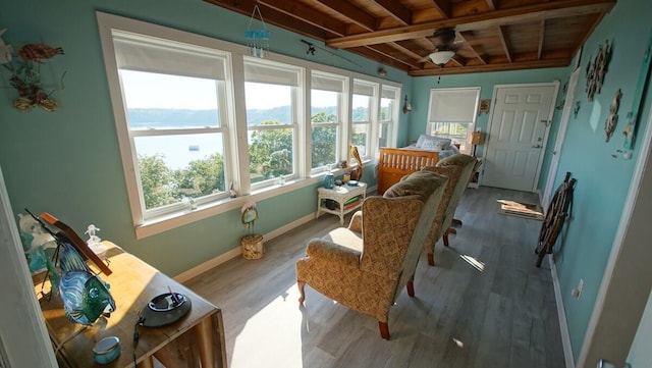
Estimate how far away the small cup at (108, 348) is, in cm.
97.9
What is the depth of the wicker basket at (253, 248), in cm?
281.2
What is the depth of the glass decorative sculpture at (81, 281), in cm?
108.5
